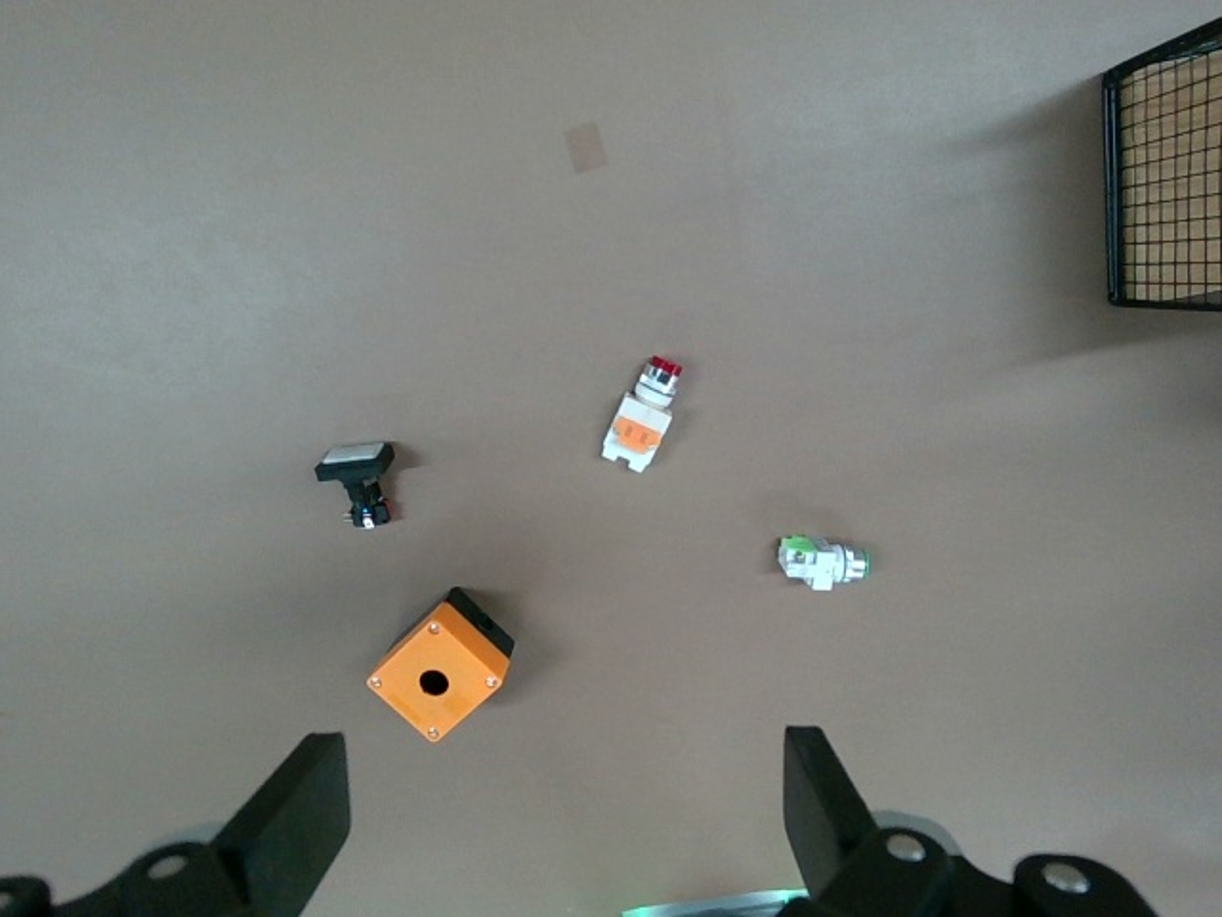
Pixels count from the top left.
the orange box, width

~0.096 metres

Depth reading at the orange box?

~0.545 metres

